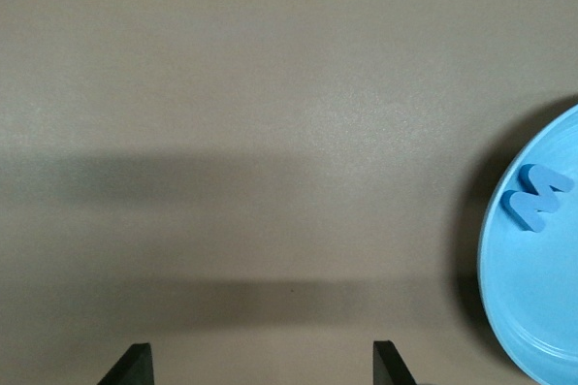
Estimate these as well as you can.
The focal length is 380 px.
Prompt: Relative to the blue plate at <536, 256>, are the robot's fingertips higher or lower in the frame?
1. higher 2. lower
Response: 2.

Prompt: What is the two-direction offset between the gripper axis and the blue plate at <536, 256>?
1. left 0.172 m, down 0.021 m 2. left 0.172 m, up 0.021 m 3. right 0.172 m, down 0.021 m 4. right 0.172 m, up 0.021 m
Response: 4.

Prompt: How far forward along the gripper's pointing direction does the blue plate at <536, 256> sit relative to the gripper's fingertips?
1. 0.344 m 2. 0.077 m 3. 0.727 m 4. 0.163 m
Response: 2.

